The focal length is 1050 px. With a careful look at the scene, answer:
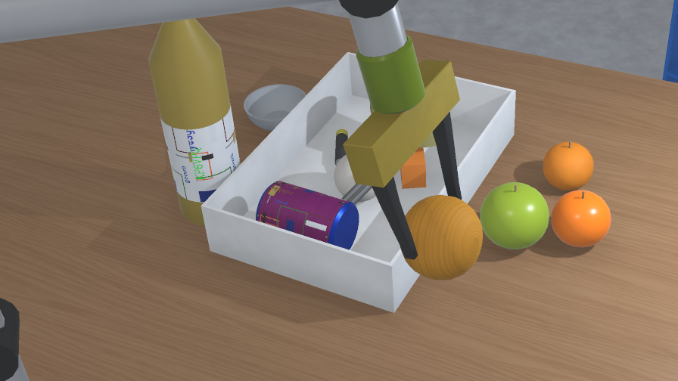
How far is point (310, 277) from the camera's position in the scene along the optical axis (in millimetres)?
1264

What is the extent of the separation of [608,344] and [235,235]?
1.500 feet

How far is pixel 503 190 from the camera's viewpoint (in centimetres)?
126.8

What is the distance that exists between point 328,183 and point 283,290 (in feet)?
0.67

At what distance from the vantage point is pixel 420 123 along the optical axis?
3.114 feet

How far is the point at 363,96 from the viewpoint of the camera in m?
1.57

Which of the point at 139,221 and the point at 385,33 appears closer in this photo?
the point at 385,33

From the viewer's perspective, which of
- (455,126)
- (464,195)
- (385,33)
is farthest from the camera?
(455,126)

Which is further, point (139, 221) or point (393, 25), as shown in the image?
point (139, 221)

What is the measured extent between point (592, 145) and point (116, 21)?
82.2 centimetres

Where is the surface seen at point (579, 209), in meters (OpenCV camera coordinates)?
(0.286, 0.023, 1.251)

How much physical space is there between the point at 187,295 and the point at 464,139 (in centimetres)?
45.5

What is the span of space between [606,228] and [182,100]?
52.8 cm

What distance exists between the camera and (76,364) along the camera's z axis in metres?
1.20

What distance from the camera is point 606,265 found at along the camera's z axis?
1.26m

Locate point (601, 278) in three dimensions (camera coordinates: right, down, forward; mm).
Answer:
(311, 104, 1247)

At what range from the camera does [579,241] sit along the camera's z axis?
1.26 m

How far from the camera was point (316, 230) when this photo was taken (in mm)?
1259

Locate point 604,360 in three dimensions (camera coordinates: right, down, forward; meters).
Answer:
(0.290, 0.186, 1.149)

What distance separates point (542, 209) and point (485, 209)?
0.224 feet

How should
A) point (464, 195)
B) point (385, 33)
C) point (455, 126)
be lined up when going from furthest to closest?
point (455, 126)
point (464, 195)
point (385, 33)

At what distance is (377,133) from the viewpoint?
2.979 ft

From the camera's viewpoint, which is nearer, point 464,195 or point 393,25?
point 393,25
